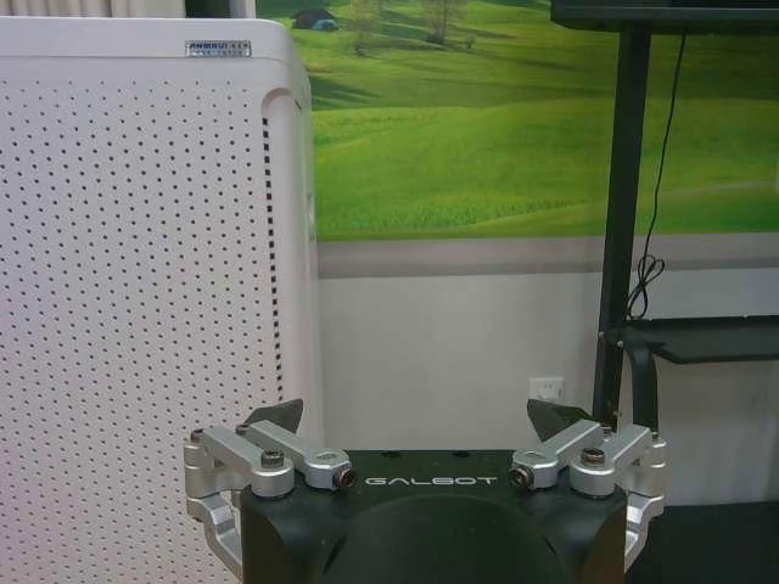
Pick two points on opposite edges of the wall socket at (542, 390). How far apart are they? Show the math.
Real size ≈ 7.9 cm
Edges: (530, 390), (562, 390)
Apparent size = 562 − 530 = 32 px
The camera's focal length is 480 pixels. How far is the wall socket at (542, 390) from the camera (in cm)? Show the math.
Depth = focal length × real size ÷ apparent size = 480 × 7.9 ÷ 32 = 118.5 cm
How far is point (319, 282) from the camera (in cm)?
107.9
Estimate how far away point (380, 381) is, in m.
1.137
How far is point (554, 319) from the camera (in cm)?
112.3
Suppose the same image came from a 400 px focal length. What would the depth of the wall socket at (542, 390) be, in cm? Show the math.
Depth = focal length × real size ÷ apparent size = 400 × 7.9 ÷ 32 = 98.8 cm
